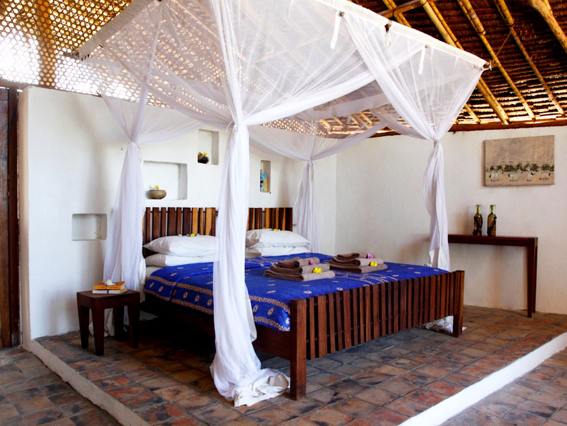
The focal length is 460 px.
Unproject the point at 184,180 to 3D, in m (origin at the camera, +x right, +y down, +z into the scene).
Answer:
(-1.01, -0.33, 4.70)

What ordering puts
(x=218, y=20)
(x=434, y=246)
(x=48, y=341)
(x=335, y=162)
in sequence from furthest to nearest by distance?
(x=335, y=162) → (x=434, y=246) → (x=48, y=341) → (x=218, y=20)

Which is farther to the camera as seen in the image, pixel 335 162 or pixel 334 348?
pixel 335 162

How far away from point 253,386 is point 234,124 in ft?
4.85

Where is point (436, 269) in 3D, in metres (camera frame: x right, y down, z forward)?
(1.34, 0.49, 4.03)

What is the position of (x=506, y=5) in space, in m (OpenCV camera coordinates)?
(1.96, -1.82, 4.02)

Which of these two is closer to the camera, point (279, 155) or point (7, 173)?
point (7, 173)

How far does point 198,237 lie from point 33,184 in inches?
56.6

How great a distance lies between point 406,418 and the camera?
2.35 metres

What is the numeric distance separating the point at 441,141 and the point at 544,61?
1.37 metres

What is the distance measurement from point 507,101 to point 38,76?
477 centimetres

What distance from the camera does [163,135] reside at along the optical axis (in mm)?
4015

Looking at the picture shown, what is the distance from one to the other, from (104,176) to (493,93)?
13.7 ft

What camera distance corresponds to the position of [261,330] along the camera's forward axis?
278 cm

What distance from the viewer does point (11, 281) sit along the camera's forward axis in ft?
12.4

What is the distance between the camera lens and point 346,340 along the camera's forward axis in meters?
2.96

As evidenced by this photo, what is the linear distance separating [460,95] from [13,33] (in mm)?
3827

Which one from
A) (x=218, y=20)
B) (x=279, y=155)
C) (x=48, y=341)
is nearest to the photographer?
(x=218, y=20)

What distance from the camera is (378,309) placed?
3223mm

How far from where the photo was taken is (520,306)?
16.6ft

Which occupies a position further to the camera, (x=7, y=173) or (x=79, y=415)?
(x=7, y=173)

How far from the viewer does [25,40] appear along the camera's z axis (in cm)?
393

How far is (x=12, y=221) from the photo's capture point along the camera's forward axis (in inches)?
148
